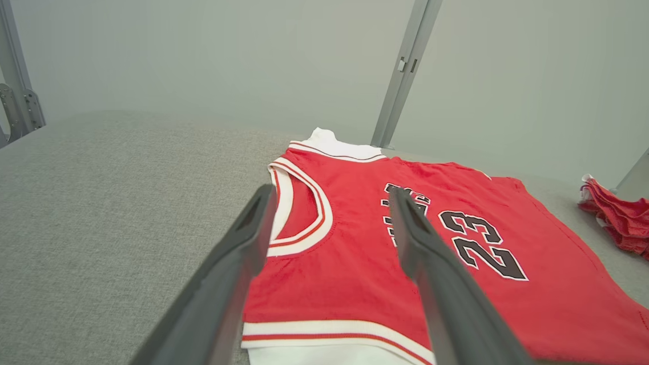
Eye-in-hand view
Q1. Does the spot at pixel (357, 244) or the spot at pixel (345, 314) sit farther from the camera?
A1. spot at pixel (357, 244)

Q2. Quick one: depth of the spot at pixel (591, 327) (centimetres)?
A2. 25.5

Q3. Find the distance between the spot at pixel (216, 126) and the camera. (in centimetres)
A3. 44.2

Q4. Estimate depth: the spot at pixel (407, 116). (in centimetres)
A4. 79.2

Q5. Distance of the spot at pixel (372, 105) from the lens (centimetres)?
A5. 76.0

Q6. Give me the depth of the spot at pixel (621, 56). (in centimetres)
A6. 73.4

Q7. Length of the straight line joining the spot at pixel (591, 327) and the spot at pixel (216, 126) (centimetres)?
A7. 52.2

